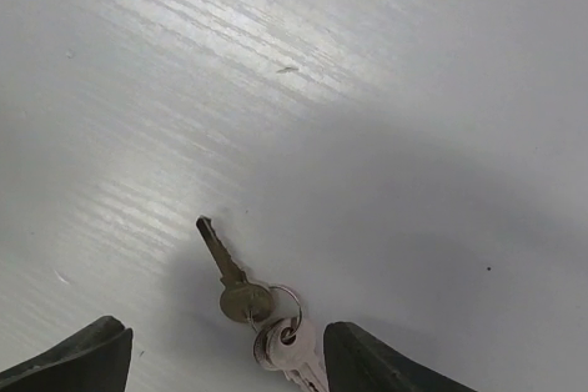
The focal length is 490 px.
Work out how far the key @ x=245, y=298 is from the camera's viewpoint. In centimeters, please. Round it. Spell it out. seventeen centimetres
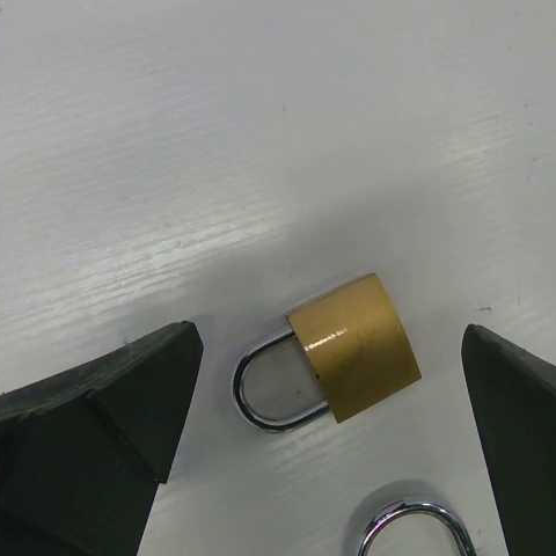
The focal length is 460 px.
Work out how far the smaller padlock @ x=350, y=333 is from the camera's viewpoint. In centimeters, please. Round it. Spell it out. eighteen centimetres
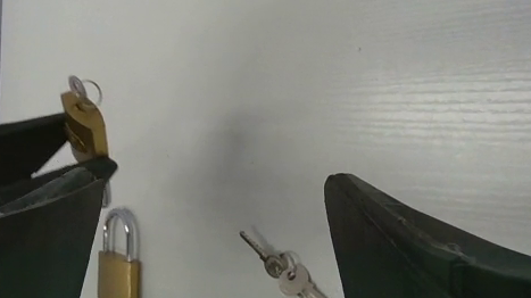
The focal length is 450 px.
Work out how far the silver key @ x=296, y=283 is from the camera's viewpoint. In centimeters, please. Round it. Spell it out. thirty centimetres
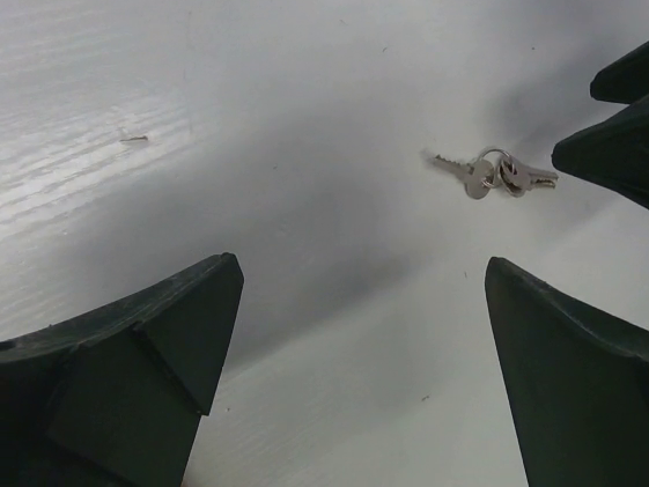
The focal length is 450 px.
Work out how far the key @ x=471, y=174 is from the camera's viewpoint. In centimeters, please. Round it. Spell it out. twenty-two centimetres
